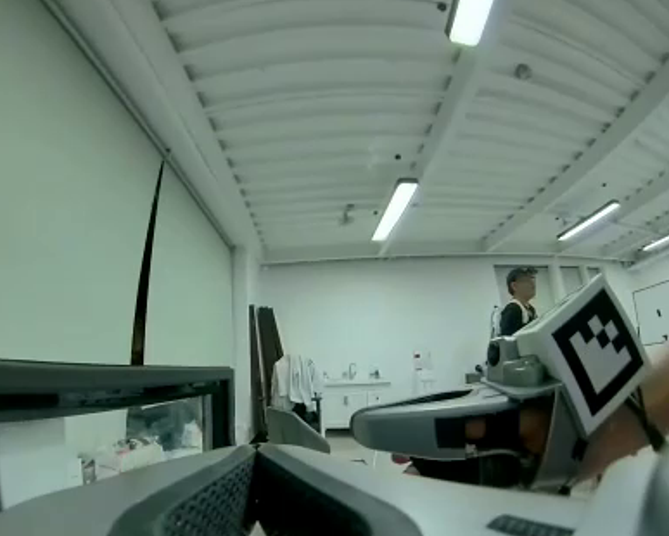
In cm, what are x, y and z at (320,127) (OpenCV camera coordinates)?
(-6.9, -119.6, 218.5)

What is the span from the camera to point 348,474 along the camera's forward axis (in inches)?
2.73

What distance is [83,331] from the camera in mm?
772

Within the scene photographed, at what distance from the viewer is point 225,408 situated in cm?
33.8

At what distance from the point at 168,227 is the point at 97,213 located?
2.280 feet

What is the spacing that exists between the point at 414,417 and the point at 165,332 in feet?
5.725

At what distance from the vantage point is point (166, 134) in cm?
151.8

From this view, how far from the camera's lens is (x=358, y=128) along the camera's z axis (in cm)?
227.1

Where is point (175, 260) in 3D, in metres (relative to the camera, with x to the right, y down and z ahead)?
(-1.155, -0.095, 1.701)

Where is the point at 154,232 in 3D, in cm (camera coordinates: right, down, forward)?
(-114.2, -27.9, 144.9)

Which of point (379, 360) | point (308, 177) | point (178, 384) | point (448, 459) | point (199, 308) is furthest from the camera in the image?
point (379, 360)

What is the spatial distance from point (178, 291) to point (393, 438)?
6.419ft

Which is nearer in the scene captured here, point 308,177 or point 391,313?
point 308,177

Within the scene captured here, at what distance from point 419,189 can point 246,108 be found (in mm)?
1945

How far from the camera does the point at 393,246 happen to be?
4362 mm

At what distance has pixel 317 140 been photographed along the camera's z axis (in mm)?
2326

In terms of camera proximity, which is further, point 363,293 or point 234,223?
point 363,293

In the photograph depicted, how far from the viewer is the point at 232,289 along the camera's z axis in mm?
3072

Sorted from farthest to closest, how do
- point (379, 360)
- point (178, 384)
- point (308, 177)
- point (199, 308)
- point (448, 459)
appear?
1. point (379, 360)
2. point (308, 177)
3. point (199, 308)
4. point (178, 384)
5. point (448, 459)

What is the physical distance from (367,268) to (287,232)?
1.379 meters

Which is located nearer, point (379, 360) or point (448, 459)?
point (448, 459)

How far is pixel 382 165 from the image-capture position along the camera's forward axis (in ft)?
9.041

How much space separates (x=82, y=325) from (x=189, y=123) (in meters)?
1.561
